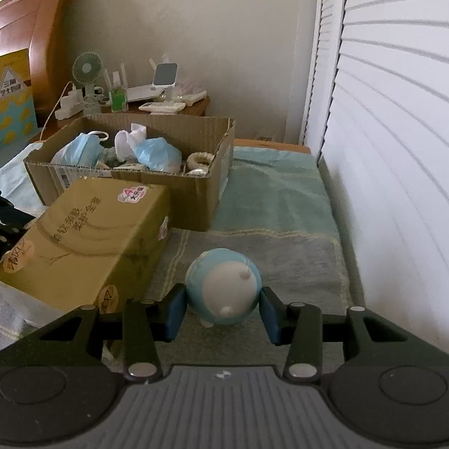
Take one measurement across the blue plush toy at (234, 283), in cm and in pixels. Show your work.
True size ≈ 3.7 cm
Edges: (187, 294), (261, 278)
Size in pixels = √((261 − 187)² + (294 − 278)²) = 76 px
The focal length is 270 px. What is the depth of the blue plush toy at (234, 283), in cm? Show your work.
Distance from the camera = focal length × true size ÷ size in pixels = 270 × 3.7 ÷ 76 = 13.1 cm
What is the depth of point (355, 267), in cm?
24.2
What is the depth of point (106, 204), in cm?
19.5
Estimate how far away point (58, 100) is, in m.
0.747
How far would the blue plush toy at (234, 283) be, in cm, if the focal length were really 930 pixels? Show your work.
Distance from the camera = focal length × true size ÷ size in pixels = 930 × 3.7 ÷ 76 = 45.3 cm
